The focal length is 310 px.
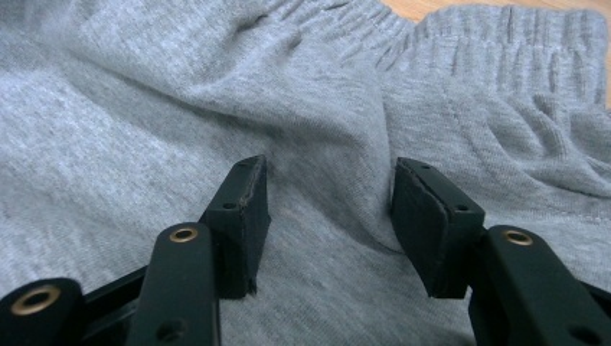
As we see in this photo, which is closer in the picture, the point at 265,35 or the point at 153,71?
the point at 153,71

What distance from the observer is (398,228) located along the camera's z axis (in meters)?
0.09

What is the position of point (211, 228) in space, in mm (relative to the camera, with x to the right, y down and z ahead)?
(-21, 12, 69)

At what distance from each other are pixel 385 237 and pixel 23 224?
0.10 m

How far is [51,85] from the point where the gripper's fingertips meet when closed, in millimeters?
108

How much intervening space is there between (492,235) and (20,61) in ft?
0.56

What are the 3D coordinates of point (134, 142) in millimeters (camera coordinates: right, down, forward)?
(-54, -10, 99)

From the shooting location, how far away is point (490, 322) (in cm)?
6.2

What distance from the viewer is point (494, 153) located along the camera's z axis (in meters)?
0.10

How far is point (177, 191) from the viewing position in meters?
0.09

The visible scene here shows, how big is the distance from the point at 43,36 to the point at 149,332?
0.14 meters

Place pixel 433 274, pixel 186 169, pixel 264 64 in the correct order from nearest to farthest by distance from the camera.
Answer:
1. pixel 433 274
2. pixel 186 169
3. pixel 264 64

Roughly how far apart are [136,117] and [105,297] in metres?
0.06

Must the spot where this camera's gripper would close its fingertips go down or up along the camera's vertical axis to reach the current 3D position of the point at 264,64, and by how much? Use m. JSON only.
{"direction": "up", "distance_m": 0.047}

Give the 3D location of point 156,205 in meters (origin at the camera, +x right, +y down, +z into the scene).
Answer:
(-0.043, 0.009, 0.090)

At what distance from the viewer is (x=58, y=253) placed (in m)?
0.08

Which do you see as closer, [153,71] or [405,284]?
[405,284]

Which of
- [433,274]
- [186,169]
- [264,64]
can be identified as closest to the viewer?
[433,274]

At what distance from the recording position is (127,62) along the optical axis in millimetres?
111

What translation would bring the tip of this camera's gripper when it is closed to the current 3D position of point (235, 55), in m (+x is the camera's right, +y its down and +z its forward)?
(-0.036, -0.052, 0.008)

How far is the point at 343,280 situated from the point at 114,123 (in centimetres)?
8.8

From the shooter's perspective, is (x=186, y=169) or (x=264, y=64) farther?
(x=264, y=64)

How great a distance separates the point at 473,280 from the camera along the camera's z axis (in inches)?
2.75

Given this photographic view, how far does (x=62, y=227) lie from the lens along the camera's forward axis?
8.6 centimetres

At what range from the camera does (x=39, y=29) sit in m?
0.13

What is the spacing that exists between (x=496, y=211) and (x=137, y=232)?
0.11 m

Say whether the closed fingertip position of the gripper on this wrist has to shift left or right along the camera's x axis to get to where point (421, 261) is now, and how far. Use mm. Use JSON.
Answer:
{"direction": "right", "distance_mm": 20}
